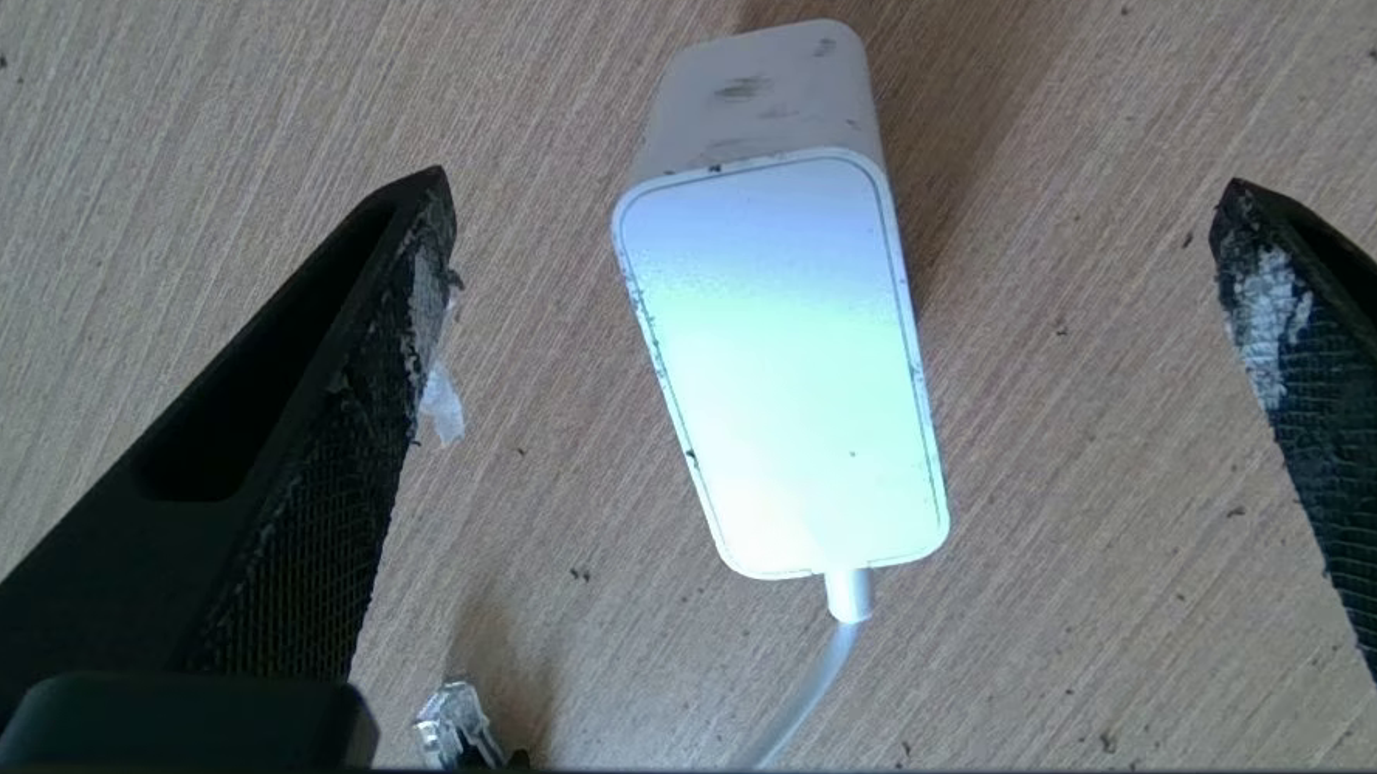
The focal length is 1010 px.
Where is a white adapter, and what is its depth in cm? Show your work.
Location: (753, 219)
Edge pixels: (653, 355), (911, 305)
Apparent size = √((911 − 653)² + (355 − 305)²) = 263 px
Physical size ≈ 2.7 cm
Distance = focal length × physical size / apparent size = 1010 × 2.7 / 263 = 10.4 cm
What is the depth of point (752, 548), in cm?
11.6
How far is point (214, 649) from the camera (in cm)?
6.3
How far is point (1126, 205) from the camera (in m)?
0.150
